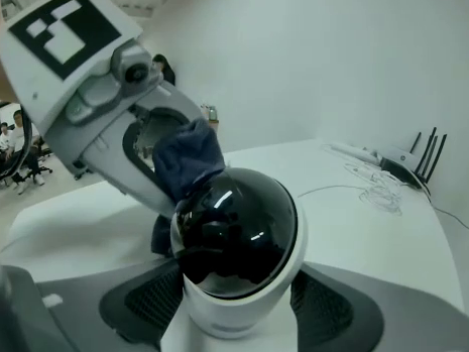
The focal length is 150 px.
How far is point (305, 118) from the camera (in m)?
0.83
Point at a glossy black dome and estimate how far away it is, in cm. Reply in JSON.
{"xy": [235, 229], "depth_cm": 5.7}
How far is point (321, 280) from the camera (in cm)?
5.6
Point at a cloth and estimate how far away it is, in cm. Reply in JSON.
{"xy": [188, 155], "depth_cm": 11.0}
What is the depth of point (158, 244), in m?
0.13
